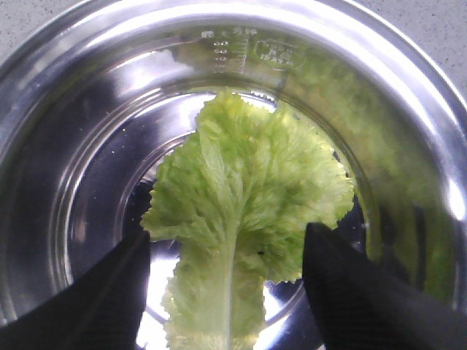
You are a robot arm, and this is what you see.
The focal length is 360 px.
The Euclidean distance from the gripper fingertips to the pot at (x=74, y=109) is 4 in.
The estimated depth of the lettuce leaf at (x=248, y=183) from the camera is 9 in.
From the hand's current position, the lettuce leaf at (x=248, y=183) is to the right.
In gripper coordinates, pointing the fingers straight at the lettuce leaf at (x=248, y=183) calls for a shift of 1 in right and 1 in down.
